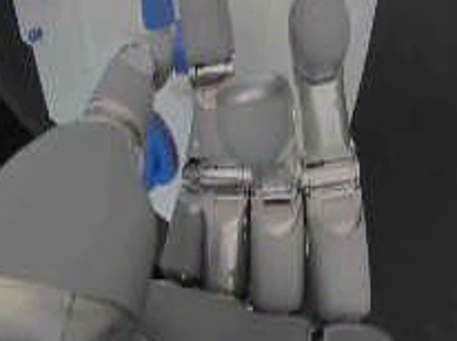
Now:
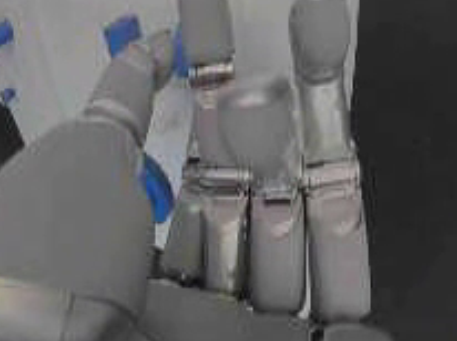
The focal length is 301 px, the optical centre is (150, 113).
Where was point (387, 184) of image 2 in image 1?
[378, 194]
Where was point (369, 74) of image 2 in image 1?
[376, 83]
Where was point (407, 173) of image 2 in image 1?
[398, 187]
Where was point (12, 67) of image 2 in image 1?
[44, 8]
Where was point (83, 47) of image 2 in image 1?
[116, 2]
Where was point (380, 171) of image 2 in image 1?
[374, 179]
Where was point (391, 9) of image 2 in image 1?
[403, 27]
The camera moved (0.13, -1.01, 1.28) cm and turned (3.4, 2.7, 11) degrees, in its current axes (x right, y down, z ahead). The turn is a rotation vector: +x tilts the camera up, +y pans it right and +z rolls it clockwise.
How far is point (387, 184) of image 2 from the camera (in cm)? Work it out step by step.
Same point in image 1: (378, 194)
Lens distortion: too large to triangulate
Estimated depth ≈ 12.5 cm
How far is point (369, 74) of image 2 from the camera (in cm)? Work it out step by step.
Same point in image 1: (376, 83)
Lens distortion: too large to triangulate
Estimated depth ≈ 11.1 cm
